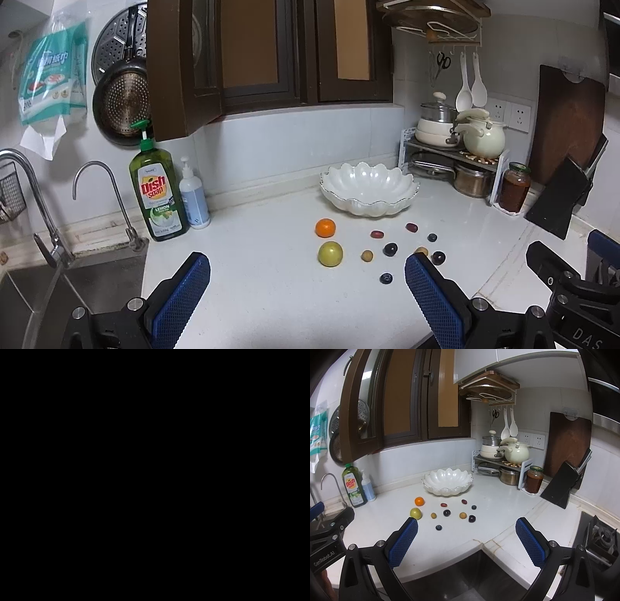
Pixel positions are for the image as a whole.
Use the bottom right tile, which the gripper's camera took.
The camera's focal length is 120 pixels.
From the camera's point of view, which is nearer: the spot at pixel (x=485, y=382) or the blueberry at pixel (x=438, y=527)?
the blueberry at pixel (x=438, y=527)
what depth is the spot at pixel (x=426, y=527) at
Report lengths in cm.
around 40 centimeters
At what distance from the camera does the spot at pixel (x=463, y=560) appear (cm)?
around 32 centimeters
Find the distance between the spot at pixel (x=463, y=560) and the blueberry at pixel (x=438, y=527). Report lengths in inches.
around 6 inches
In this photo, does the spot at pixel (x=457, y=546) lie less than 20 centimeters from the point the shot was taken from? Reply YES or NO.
NO
